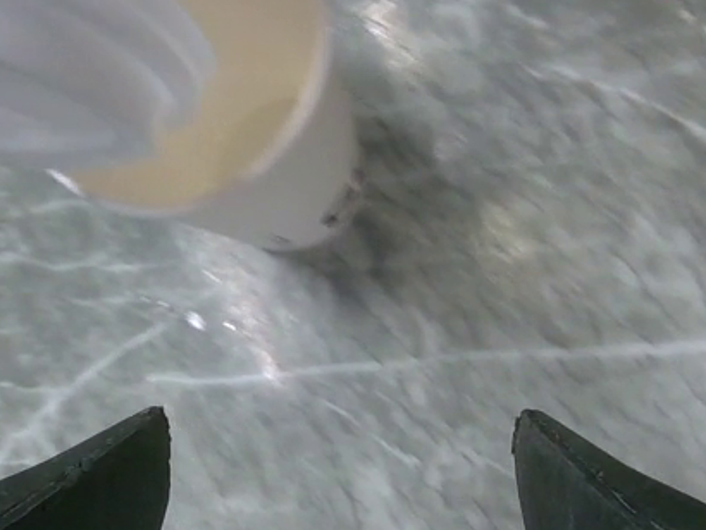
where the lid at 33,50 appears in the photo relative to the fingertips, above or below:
Above.
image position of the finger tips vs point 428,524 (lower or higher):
Higher.
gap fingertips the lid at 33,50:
0.091 meters.
